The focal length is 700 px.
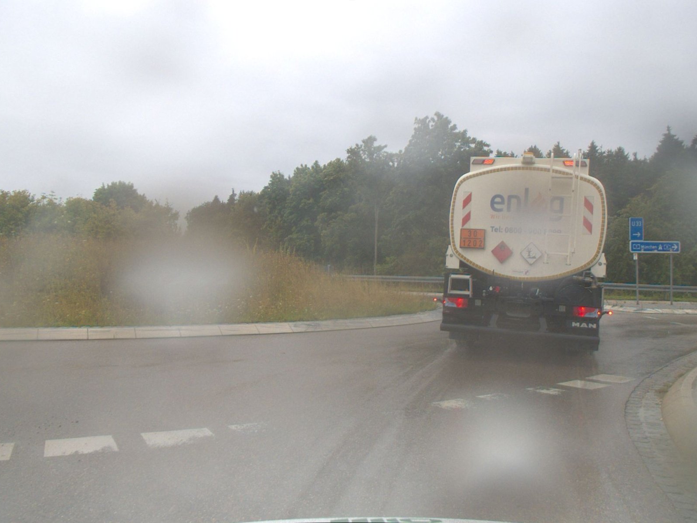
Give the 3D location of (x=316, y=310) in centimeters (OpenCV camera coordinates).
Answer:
(-72, 104, 1571)

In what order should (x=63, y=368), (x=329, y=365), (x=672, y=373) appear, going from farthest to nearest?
(x=329, y=365)
(x=63, y=368)
(x=672, y=373)

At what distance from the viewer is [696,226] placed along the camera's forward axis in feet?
143

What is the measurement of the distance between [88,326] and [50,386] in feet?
4.40

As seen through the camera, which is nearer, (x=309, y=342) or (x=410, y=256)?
(x=410, y=256)

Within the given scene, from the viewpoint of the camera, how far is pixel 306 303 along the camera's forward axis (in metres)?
15.6

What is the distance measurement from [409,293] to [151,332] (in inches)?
254

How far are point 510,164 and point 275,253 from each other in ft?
21.0

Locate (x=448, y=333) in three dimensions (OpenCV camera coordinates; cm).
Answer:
(156, 106, 1096)

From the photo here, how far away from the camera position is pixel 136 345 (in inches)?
582

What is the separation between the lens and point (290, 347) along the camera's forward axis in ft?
50.9

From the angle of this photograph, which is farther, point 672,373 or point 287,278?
point 287,278

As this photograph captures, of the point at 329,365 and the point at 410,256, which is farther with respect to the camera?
the point at 329,365

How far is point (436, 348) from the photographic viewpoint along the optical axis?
10.8 meters

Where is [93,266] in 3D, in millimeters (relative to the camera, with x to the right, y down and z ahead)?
(-5323, 90, 14693)

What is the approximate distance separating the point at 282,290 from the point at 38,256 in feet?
20.0

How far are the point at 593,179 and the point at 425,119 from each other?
2.71 meters

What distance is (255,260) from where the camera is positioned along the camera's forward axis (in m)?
15.5

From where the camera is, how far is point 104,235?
14.8 metres

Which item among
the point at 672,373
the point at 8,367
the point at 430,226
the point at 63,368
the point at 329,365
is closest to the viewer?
the point at 8,367

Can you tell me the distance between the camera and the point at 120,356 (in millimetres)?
14706

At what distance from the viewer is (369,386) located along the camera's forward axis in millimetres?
8460

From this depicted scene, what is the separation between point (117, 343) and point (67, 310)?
1196mm
